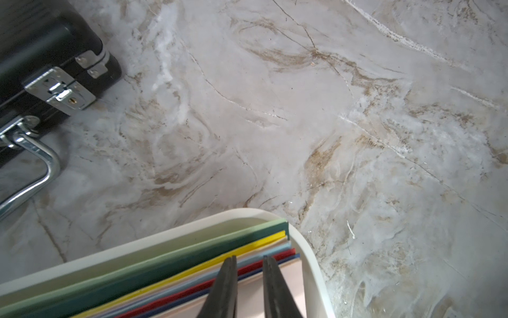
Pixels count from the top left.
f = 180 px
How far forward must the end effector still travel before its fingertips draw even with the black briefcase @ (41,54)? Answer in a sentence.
Only counting the approach direction, the black briefcase @ (41,54) is forward of the fingertip plane by 0.083 m.
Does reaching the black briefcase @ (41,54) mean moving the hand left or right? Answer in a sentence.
To bring the tool in line with the black briefcase @ (41,54), nudge it left.
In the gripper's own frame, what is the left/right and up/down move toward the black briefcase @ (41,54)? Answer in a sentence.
To center the black briefcase @ (41,54) on the tool axis, the gripper moves 0.148 m left and 0.097 m up.
